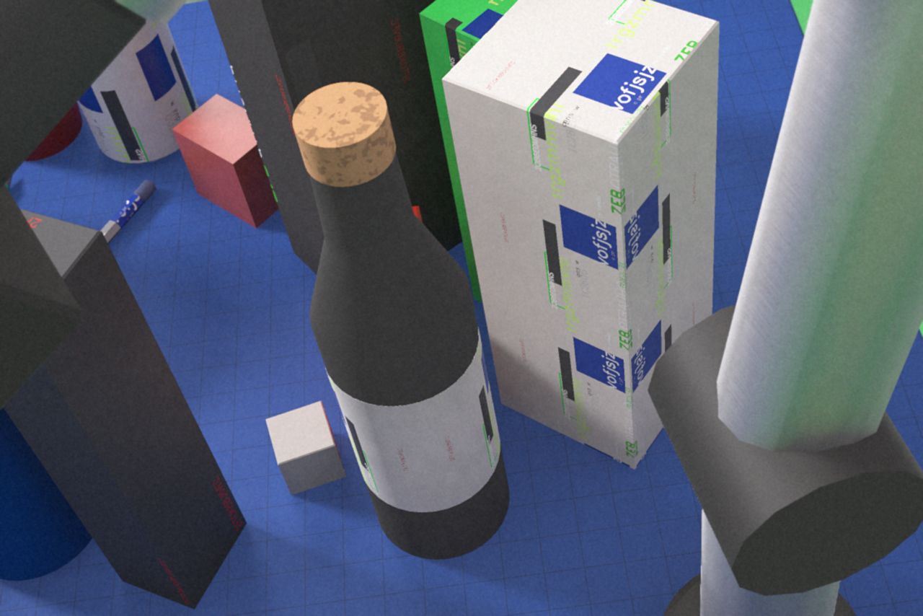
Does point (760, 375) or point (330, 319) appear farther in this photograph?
point (330, 319)

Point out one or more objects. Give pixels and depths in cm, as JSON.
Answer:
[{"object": "box", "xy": [125, 432], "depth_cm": 48.9}]

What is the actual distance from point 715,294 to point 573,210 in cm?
19.0

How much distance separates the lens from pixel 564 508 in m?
0.579

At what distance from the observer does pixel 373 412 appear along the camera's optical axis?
1.605 ft

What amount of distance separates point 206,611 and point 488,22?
0.275 meters

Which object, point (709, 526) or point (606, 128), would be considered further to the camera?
point (606, 128)

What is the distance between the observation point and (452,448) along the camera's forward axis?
51.2 centimetres

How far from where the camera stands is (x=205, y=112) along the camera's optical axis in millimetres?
705

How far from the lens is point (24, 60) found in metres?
0.240

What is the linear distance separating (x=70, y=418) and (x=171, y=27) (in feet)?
1.427

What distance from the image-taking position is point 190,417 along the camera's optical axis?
528 mm

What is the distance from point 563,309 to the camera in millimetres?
527

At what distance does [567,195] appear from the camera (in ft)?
1.546

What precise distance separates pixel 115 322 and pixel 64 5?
0.793 feet

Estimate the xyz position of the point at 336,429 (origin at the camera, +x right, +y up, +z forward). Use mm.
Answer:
(-59, -57, 622)

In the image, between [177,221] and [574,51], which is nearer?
[574,51]

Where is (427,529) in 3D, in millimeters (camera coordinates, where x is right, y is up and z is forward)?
(-14, -92, 552)
